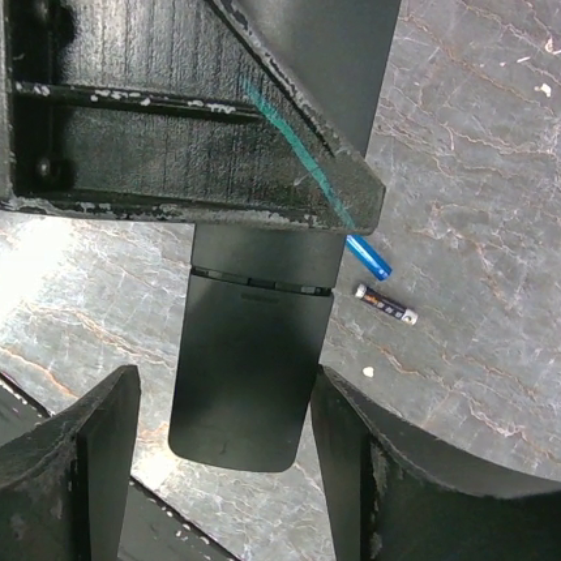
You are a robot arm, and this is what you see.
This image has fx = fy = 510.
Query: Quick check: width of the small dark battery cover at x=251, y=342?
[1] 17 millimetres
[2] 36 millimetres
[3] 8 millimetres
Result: [2]
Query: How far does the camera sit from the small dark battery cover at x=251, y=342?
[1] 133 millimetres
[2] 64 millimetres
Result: [1]
